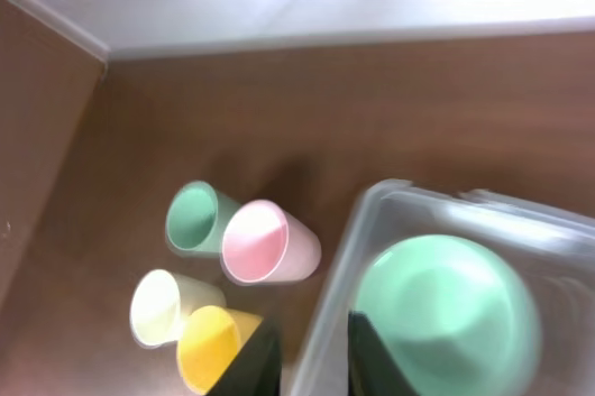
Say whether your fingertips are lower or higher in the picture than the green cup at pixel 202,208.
The fingertips are lower in the picture.

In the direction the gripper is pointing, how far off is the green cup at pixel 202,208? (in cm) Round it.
The green cup at pixel 202,208: 31 cm.

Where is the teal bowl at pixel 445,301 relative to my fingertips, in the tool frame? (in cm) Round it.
In the end effector's own frame, reaching the teal bowl at pixel 445,301 takes a move of 11 cm to the right, 12 cm down and 15 cm forward.

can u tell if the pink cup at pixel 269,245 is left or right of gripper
Left, that's it.

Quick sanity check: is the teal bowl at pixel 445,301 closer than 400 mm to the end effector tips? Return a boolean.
true

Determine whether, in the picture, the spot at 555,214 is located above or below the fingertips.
The spot at 555,214 appears above the fingertips in the picture.

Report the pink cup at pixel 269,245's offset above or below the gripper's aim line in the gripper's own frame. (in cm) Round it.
The up/down move of the end effector in its own frame that lines it up with the pink cup at pixel 269,245 is 13 cm down.

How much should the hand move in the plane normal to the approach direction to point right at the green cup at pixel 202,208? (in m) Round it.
The gripper should go 0.12 m to the left and 0.11 m down.

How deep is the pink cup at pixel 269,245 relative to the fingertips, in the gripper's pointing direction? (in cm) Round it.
About 25 cm, forward only.

